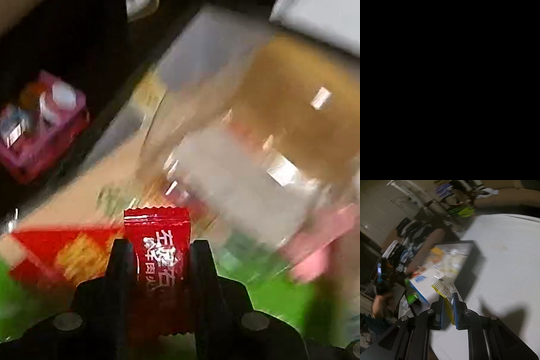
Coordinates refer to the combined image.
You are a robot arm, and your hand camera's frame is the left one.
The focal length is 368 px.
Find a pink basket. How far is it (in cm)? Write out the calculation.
Position in the image: (41, 139)
Opposite edges: (1, 164), (75, 89)
Apparent size = √((75 − 1)² + (164 − 89)²) = 105 px
Actual size ≈ 22.5 cm
Distance = focal length × actual size / apparent size = 368 × 22.5 / 105 = 78.9 cm
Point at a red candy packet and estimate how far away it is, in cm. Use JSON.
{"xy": [159, 264], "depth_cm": 11.4}
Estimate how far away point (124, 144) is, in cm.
20.2
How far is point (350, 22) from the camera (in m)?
0.43
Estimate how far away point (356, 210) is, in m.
0.17
